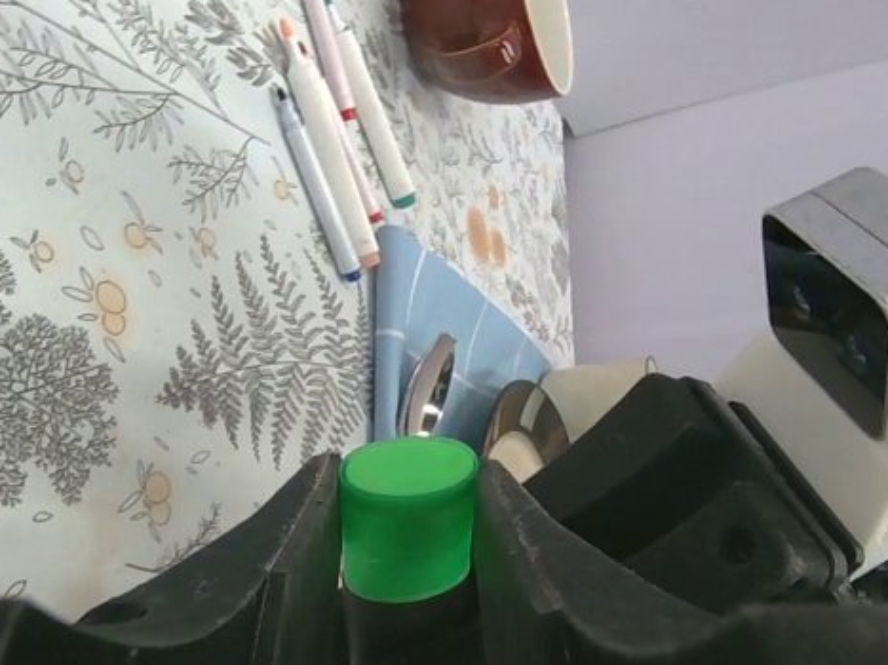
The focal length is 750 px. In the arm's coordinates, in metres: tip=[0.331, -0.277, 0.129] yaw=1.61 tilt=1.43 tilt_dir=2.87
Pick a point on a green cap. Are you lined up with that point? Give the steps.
Green cap: at (404, 485)
Spot straight below the gripper: (31, 514)
Gap right in the image ≈ -0.014 m, ignoring height (the point only appears right of the landing spot because of the viewpoint)
Gap up in the image ≈ -0.005 m, ignoring height (the point only appears above the landing spot because of the viewpoint)
Image right, in the arm's axes = (cos(yaw), sin(yaw)) = (cos(1.61), sin(1.61)) = (-0.039, 0.999)
Image up, in the arm's axes = (-sin(yaw), cos(yaw)) = (-0.999, -0.039)
Move = gap right × image right + gap up × image up = -0.014 × (-0.039, 0.999) + (-0.005) × (-0.999, -0.039) = (0.006, -0.014) m
New position = tip + move = (0.331, -0.277) + (0.006, -0.014) = (0.337, -0.291) m
Length of the move = √(0.006² + (-0.014)²) = 0.015 m
Lined up (within 0.02 m)? 0.015 < 0.02, so yes
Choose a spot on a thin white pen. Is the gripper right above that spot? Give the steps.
Thin white pen: at (307, 162)
Spot straight below the gripper: (31, 514)
Gap right in the image ≈ 0.090 m
Gap up in the image ≈ 0.166 m
Image right, in the arm's axes = (cos(yaw), sin(yaw)) = (cos(1.61), sin(1.61)) = (-0.039, 0.999)
Image up, in the arm's axes = (-sin(yaw), cos(yaw)) = (-0.999, -0.039)
Move = gap right × image right + gap up × image up = 0.090 × (-0.039, 0.999) + 0.166 × (-0.999, -0.039) = (-0.169, 0.083) m
New position = tip + move = (0.331, -0.277) + (-0.169, 0.083) = (0.162, -0.194) m
Length of the move = √((-0.169)² + 0.083²) = 0.188 m
Lined up (within 0.02 m)? 0.188 ≥ 0.02, so no
